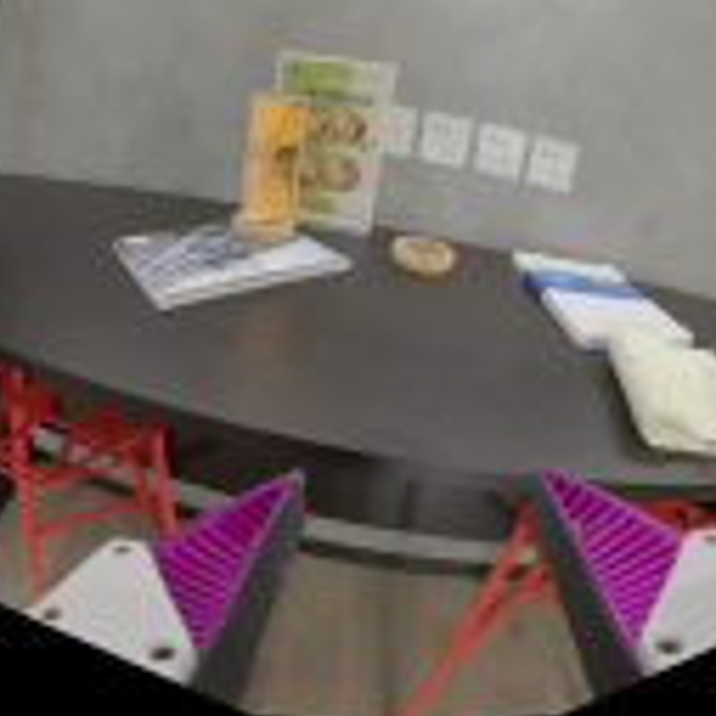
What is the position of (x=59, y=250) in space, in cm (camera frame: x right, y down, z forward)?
(-46.7, -14.5, 64.6)

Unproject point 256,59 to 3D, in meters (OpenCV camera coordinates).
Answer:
(-0.205, -0.548, 0.789)

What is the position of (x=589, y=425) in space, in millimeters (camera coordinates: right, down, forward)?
(236, 76, 470)

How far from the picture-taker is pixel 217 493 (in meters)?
1.35

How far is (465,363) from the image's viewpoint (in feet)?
1.80

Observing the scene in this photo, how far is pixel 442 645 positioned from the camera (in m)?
1.19

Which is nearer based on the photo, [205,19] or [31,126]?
[205,19]

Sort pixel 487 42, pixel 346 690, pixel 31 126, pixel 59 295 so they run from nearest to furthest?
pixel 59 295 < pixel 487 42 < pixel 31 126 < pixel 346 690

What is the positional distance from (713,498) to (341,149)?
2.532 ft

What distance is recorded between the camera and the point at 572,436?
451mm

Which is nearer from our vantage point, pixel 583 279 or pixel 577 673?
pixel 583 279

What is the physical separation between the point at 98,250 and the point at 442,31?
68.7 cm

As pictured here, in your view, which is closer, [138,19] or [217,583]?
[217,583]

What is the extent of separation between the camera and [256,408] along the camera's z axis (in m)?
0.44

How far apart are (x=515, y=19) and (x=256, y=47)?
484 millimetres

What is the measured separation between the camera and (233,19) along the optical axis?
0.75 metres

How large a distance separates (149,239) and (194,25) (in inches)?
18.02

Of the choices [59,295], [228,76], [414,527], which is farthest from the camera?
[414,527]

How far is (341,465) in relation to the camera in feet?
1.40

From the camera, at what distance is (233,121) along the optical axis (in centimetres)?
85.4

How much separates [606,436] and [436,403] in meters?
0.18

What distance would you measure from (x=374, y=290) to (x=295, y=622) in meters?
1.00

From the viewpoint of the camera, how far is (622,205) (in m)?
0.83
